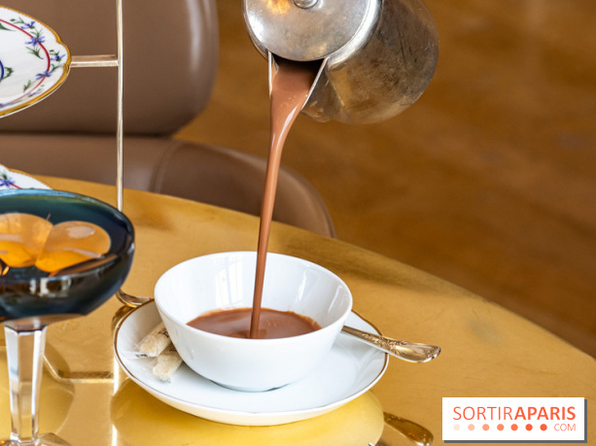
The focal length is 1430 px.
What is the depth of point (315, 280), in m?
0.818
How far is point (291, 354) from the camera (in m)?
0.741
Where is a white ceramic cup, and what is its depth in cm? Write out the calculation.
Pixel: (237, 292)
Edges: (157, 308), (342, 322)
Apparent size = sqrt((342 - 157)^2 + (322 - 308)^2) = 186 px
Physical size: about 10.4 cm
Distance from the camera = focal length * physical size / apparent size = 1430 * 10.4 / 186 = 80.0 cm
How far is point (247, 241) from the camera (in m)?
0.988
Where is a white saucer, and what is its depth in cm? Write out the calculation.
Pixel: (254, 406)
Edges: (122, 367), (372, 385)
Apparent size = sqrt((372 - 122)^2 + (385 - 367)^2) = 251 px
Physical size: about 13.6 cm
Distance from the camera = focal length * physical size / apparent size = 1430 * 13.6 / 251 = 77.5 cm
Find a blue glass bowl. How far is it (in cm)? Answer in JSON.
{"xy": [29, 281], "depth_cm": 62.8}
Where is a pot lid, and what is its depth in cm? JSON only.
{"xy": [311, 4], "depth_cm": 77.9}
